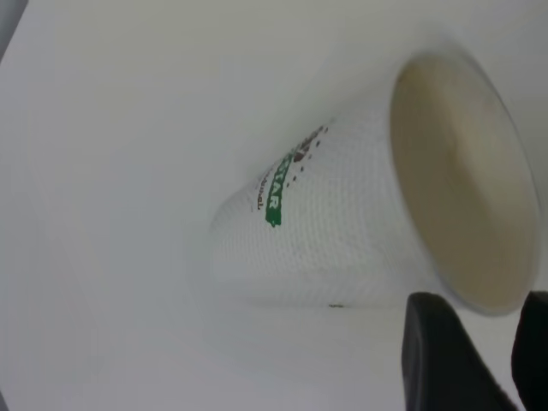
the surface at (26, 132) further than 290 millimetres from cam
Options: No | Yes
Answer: Yes
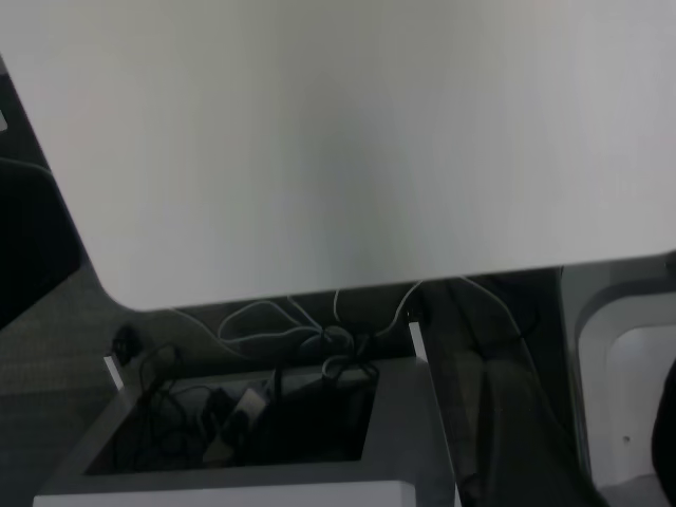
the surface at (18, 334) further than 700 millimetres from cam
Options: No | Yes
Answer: Yes
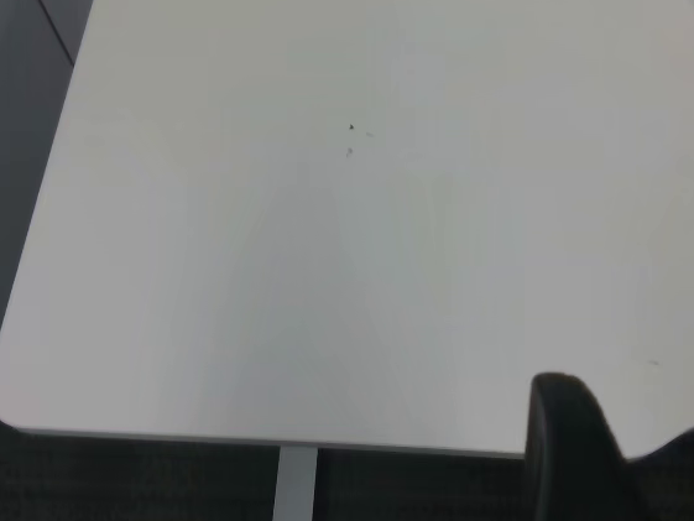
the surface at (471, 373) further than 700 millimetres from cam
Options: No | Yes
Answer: No
